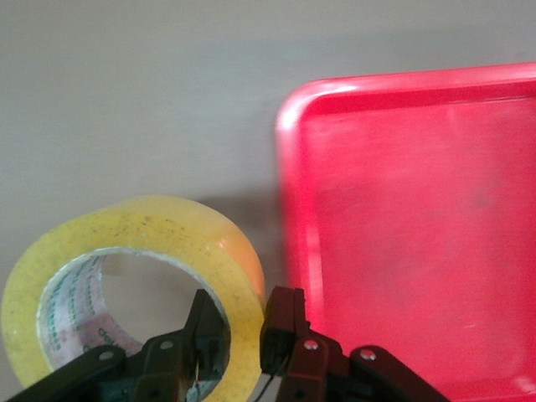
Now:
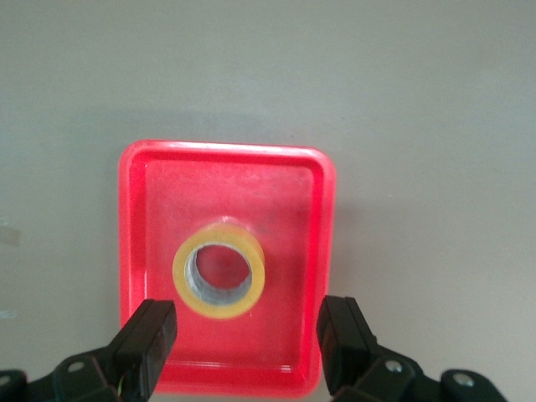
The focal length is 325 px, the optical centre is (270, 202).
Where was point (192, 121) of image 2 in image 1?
[370, 48]
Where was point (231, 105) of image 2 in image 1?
[429, 15]
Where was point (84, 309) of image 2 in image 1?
hidden
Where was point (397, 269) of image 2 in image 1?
out of view
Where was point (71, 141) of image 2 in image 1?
[186, 104]
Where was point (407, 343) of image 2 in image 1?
out of view
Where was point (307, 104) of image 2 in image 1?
out of view
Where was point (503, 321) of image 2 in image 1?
out of view
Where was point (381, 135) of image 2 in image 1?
out of view
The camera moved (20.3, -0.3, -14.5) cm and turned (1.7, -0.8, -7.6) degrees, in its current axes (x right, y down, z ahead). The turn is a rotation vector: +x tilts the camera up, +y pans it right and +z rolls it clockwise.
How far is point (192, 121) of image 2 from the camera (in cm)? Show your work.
In image 1: (370, 48)
Lens distortion: small
Corrected for the turn = (370, 48) rotated by (-1.7, 0.8, 7.6) degrees = (392, 74)
Disparity in x = 392 - 192 = 200 px
Pixels from centre = 392 - 270 = 122 px
Depth = (focal length · move right - pixels from centre · move ahead) / disparity = (325 · 20.3 - 122 · (-14.5)) / 200 = (6597.5 - (-1769)) / 200 = 8366.5 / 200 = 41.8 cm
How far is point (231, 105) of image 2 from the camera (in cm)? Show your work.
In image 1: (429, 15)
Lens distortion: small
Corrected for the turn = (429, 15) rotated by (-1.7, 0.8, 7.6) degrees = (455, 49)
Disparity in x = 455 - 231 = 224 px
Pixels from centre = 455 - 270 = 185 px
Depth = (focal length · move right - pixels from centre · move ahead) / disparity = (325 · 20.3 - 185 · (-14.5)) / 224 = (6597.5 - (-2682.5)) / 224 = 9280 / 224 = 41.4 cm
